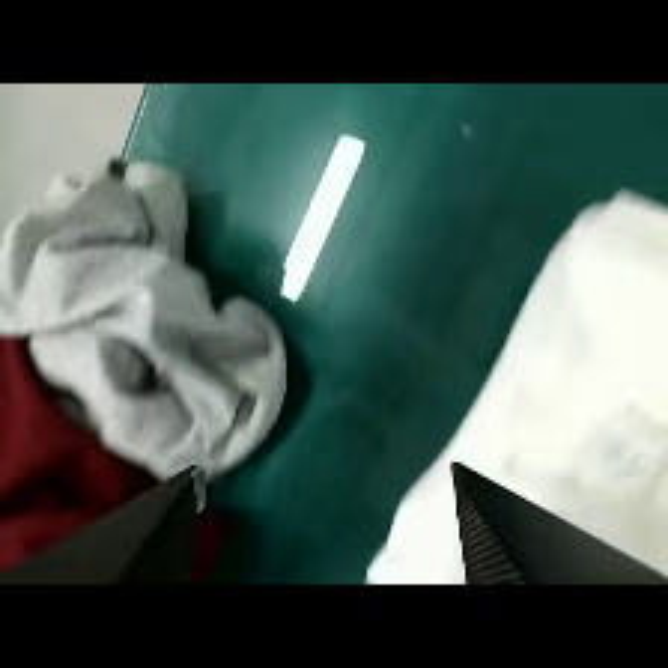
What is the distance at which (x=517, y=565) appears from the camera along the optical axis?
0.12 meters

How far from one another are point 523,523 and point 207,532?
11.59 inches

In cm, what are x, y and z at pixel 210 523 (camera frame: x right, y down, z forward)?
(-4.7, 9.0, 40.3)

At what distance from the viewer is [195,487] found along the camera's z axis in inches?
6.22

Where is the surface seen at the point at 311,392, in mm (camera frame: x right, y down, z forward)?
(11, 11, 361)

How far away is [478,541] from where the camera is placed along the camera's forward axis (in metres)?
0.15

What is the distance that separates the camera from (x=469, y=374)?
298mm

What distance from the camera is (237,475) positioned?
39.8 cm

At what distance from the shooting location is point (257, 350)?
0.36 m

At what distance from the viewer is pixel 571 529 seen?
4.90 inches

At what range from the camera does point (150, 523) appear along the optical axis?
0.438 feet

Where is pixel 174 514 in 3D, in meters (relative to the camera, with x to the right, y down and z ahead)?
(-0.024, 0.030, 0.144)

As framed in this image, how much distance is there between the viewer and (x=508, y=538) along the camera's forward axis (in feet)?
0.42
